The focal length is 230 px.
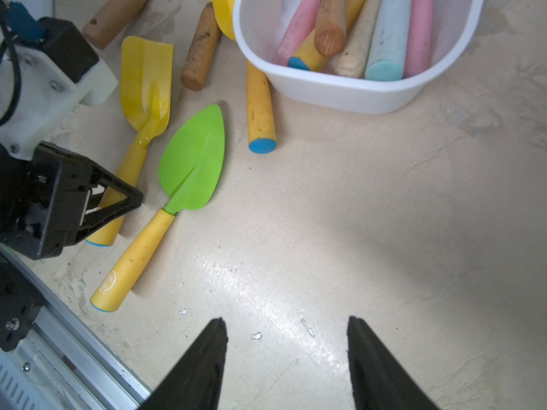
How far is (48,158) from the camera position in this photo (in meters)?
0.16

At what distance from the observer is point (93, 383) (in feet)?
0.88

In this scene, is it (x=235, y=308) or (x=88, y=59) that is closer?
(x=88, y=59)

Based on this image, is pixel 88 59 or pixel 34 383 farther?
pixel 34 383

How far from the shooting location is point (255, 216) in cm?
23.2

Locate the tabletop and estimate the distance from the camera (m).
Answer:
(422, 249), 0.190 m

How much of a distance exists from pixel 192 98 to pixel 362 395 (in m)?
0.28

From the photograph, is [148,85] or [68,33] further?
[148,85]

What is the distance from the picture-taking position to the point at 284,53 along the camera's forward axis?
0.671ft

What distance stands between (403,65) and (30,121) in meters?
0.25

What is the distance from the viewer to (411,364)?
0.605ft

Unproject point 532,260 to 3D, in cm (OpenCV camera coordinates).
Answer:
(20.0, 4.0, 16.9)

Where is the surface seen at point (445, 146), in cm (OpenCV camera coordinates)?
(14.9, -4.7, 19.1)

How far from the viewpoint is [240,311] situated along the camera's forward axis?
22.8 cm

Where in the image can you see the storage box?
(334, 93)

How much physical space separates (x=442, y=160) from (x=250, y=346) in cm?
23.4

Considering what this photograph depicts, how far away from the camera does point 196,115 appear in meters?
0.24

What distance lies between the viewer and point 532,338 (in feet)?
0.54

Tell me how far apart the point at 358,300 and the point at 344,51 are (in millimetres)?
188
